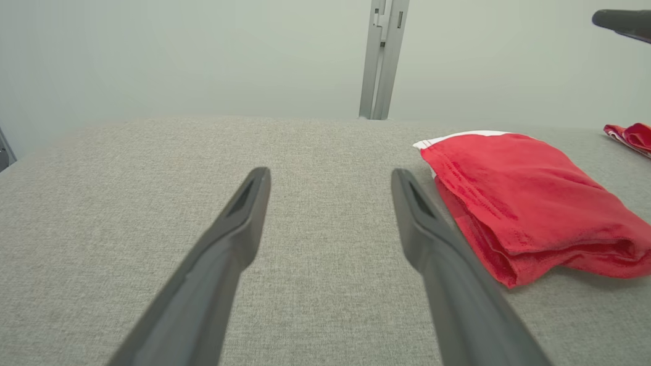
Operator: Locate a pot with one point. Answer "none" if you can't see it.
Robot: none
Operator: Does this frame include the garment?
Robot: yes
